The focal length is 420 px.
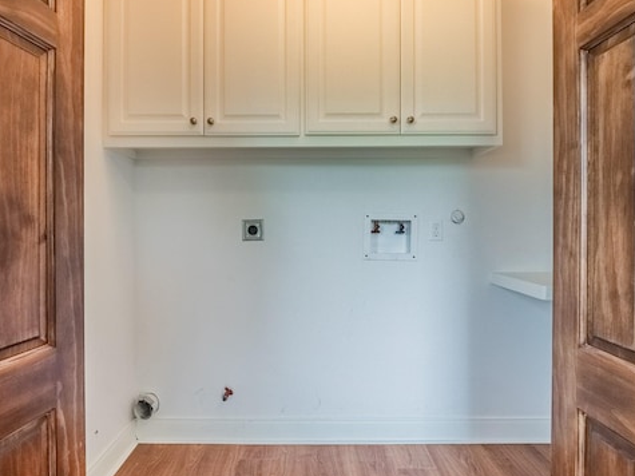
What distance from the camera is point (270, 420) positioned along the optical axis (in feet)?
7.48

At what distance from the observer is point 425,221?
2.26 metres

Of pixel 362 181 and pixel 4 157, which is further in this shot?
pixel 362 181

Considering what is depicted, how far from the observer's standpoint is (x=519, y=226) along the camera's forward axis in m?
2.28

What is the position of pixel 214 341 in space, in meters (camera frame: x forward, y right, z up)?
(2.27, -0.56, -0.55)

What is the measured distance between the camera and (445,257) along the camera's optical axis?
89.5 inches

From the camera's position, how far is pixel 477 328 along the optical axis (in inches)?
90.1

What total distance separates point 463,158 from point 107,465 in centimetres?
230

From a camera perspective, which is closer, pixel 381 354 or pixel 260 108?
pixel 260 108

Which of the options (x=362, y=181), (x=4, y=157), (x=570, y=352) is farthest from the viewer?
(x=362, y=181)

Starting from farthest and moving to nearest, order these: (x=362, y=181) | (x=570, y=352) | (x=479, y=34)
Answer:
(x=362, y=181)
(x=479, y=34)
(x=570, y=352)

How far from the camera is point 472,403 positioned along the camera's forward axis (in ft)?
7.56

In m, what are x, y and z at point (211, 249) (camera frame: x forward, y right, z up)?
(2.25, -0.57, -0.06)

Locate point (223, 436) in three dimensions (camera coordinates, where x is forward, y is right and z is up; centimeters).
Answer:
(227, -50, -105)

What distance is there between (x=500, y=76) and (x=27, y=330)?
2.03m

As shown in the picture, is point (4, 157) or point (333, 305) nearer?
point (4, 157)

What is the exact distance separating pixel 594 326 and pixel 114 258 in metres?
1.92

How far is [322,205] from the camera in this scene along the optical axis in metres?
2.24

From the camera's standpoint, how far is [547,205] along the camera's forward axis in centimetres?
228

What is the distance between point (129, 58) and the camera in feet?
6.06

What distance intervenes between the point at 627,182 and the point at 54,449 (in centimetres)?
157

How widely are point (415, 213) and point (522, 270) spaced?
660 millimetres

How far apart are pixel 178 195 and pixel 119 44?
78 centimetres
